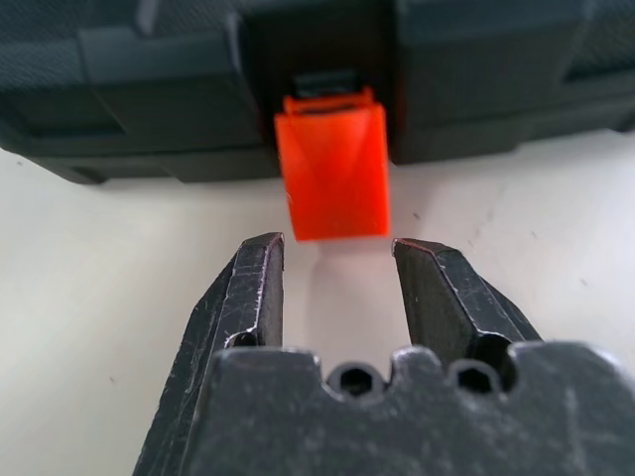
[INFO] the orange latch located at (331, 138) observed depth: 10 cm
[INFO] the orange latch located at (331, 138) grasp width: 3 cm
